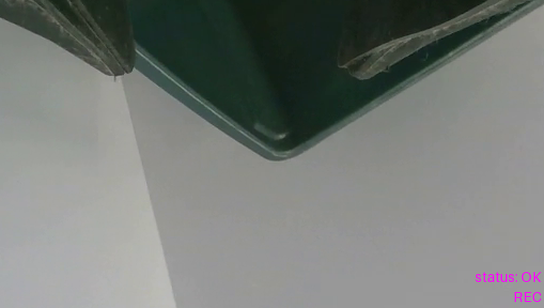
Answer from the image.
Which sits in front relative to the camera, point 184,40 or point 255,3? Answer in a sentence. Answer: Measured from the camera, the closer of point 184,40 and point 255,3 is point 184,40.
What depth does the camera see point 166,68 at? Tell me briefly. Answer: The photo places point 166,68 at a depth of 10.1 in.
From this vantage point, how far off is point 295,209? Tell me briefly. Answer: Point 295,209 is at a depth of 18.2 in.
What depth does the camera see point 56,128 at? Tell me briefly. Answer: Point 56,128 sits 18.1 in from the camera.
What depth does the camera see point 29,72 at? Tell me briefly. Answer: The distance from the camera to point 29,72 is 18.3 in.
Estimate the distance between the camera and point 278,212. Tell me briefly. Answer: Point 278,212 lies at roughly 18.5 in from the camera.
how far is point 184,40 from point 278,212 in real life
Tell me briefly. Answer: The distance of point 278,212 from point 184,40 is about 8.8 in.
